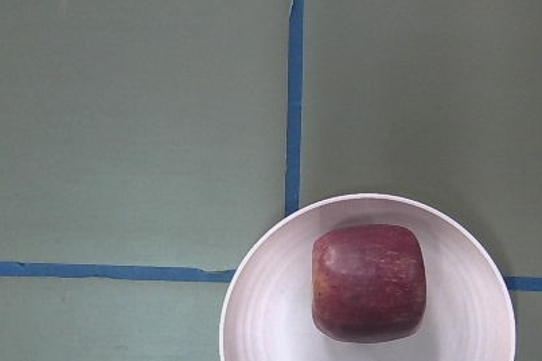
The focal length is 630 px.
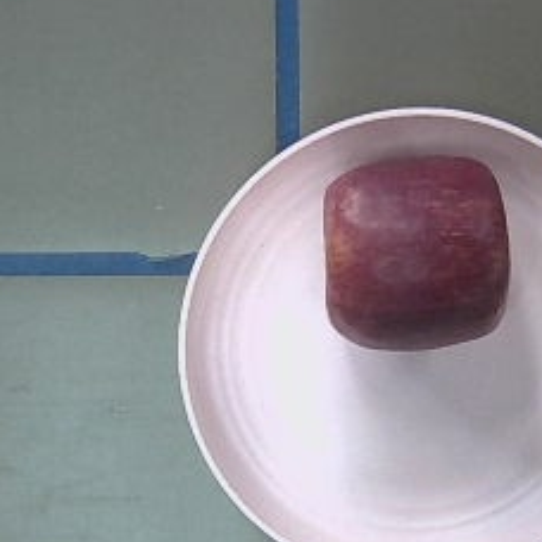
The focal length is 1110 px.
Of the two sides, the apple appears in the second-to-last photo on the right.
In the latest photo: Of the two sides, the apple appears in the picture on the right.
